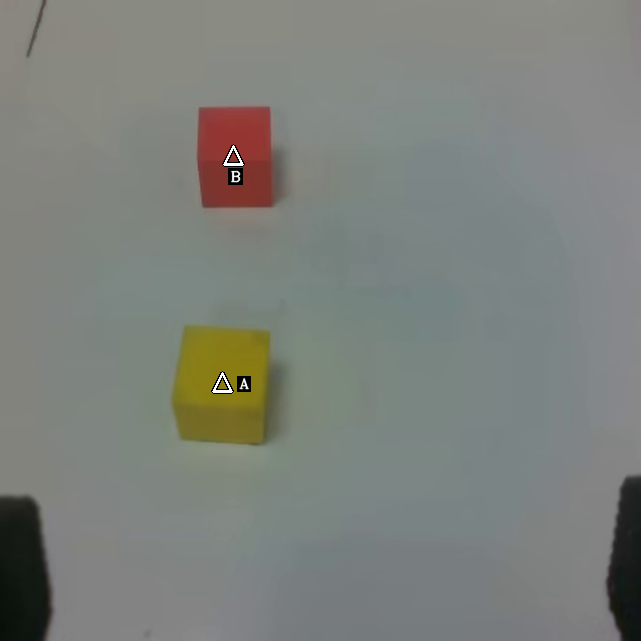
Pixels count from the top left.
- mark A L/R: left
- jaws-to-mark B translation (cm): left: 3.6, then up: 0.9, then forward: 34.6
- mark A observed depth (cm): 33.9
